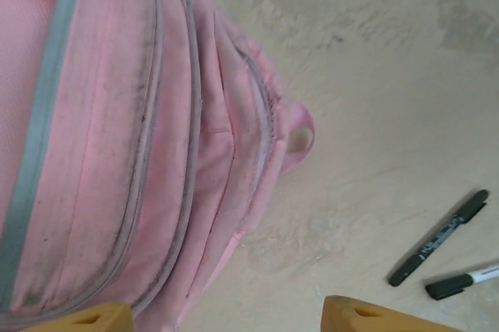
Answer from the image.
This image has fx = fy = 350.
From the middle of the image, which direction, left or right, should a sideways sweep go so that it meets the bag at <117, 121> on its way to the border?
Left.
Moving the bag at <117, 121> the greatest distance sideways to touch a side border, which border, left or right, would it touch?
Right.
